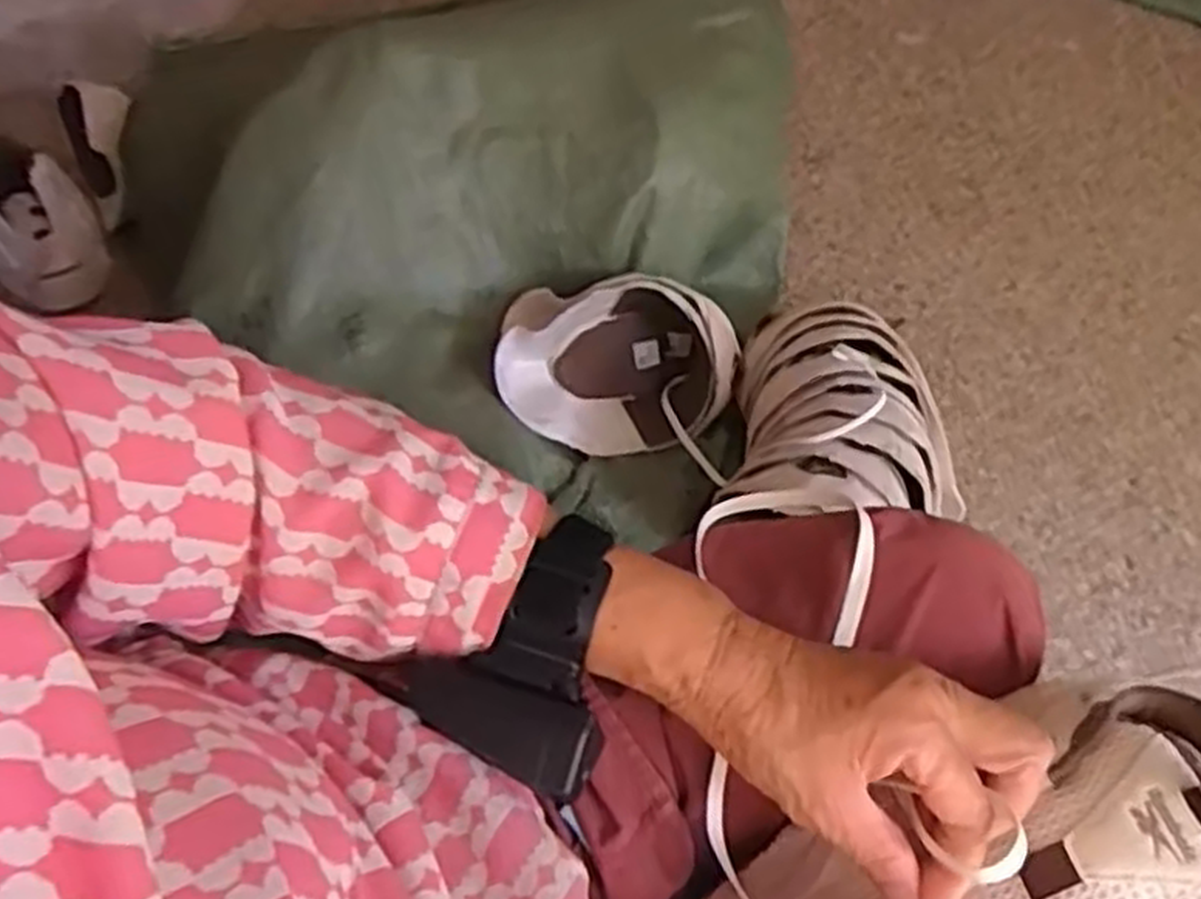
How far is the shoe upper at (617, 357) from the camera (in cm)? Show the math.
Opposite edges: (492, 366), (740, 366)
Actual size ~ 23.5 cm
Apparent size = 740 - 492 = 248 px
Focal length ~ 970 px
Depth = focal length * actual size / apparent size = 970 * 23.5 / 248 = 91.9 cm
